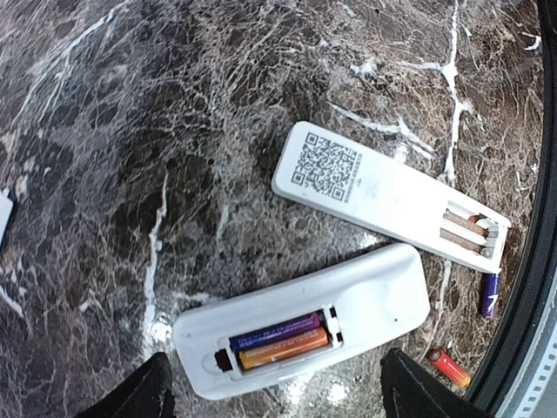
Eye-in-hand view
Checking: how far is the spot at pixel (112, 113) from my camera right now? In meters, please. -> 0.146 m
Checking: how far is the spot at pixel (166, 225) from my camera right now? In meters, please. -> 0.146 m
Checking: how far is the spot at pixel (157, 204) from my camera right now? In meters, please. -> 0.146 m
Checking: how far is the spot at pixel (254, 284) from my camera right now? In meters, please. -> 0.149 m
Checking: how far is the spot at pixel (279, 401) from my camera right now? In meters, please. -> 0.146 m
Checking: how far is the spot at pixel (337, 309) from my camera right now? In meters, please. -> 0.131 m
